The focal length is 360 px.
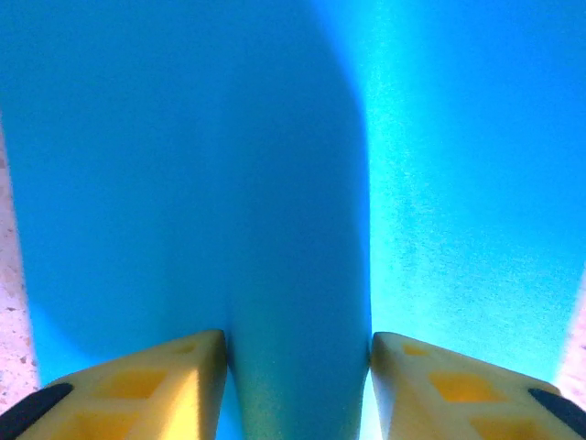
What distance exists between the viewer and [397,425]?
68 mm

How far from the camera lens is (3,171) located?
95mm

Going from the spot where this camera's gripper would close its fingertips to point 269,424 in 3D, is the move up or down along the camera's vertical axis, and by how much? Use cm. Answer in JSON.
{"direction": "down", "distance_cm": 2.0}

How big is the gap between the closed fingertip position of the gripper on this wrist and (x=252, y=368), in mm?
13

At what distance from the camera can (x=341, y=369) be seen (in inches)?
3.68

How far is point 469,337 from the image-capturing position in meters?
0.10

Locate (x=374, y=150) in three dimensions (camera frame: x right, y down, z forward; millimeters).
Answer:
(22, -18, 95)

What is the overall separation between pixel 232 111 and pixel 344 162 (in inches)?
1.25

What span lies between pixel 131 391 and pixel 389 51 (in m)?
0.10

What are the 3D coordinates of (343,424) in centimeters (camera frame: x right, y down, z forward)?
(1.4, 5.5, 9.4)

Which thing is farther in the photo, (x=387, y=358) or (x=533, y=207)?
(x=533, y=207)

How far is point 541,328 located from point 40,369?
0.488 ft

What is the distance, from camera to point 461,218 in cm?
9.8

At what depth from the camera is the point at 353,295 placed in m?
0.10

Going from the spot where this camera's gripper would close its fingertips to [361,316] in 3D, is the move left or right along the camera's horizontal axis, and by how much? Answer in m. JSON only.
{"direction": "right", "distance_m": 0.017}

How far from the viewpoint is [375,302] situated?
102 millimetres

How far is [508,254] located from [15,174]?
0.453 feet

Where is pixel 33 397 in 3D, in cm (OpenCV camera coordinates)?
(-4.5, 3.1, 6.2)

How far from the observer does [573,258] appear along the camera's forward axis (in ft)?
0.33

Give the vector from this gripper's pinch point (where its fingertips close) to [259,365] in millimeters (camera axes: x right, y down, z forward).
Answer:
(-10, 4, 1)

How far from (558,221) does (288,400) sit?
0.290ft

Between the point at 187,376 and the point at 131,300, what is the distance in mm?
42

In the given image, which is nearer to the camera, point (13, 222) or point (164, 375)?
point (164, 375)

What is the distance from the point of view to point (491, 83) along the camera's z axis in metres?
0.09

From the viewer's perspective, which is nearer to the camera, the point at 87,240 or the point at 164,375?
the point at 164,375
